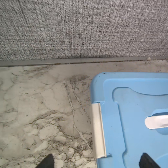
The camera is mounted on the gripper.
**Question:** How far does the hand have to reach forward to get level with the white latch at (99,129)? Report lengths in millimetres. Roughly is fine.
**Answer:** 98mm.

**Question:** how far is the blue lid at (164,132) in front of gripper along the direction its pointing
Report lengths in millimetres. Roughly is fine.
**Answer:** 113mm.

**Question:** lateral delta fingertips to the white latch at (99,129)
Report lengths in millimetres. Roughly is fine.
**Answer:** 7mm to the right.

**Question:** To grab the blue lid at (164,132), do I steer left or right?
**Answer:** Right.

